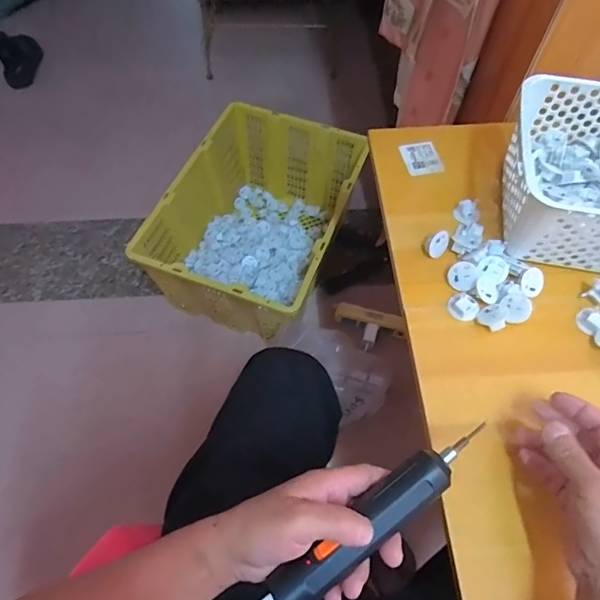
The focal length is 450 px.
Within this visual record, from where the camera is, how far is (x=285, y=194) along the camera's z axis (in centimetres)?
119.6

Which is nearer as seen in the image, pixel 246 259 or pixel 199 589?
pixel 199 589

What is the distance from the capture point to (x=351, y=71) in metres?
1.541

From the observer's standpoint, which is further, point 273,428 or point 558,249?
point 273,428

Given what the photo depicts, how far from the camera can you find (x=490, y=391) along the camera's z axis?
1.485 ft

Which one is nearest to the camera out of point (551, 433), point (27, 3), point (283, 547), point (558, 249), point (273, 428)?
point (283, 547)

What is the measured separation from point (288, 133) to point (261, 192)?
204mm

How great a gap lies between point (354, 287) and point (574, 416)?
0.728 metres

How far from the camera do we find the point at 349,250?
1109mm

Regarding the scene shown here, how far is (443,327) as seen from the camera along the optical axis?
49.5cm

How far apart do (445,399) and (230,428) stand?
0.252 metres

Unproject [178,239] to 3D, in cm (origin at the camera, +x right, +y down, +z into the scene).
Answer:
(-26.7, -13.4, 98.6)

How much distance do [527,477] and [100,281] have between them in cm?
102.1

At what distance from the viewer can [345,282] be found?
109.5cm

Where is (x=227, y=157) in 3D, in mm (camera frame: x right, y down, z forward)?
(-174, -344, 1081)

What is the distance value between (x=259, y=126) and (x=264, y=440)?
0.812m

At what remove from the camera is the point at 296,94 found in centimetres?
171.1

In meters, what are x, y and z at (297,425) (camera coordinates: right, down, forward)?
(-0.003, 0.160, 0.569)

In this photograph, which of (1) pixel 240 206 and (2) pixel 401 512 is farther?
(1) pixel 240 206

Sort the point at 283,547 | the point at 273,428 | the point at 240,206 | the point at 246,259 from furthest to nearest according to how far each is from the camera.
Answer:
the point at 240,206, the point at 246,259, the point at 273,428, the point at 283,547

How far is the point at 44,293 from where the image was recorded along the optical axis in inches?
41.98

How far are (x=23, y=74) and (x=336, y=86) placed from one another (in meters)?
1.035

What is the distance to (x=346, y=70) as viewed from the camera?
1.518 meters
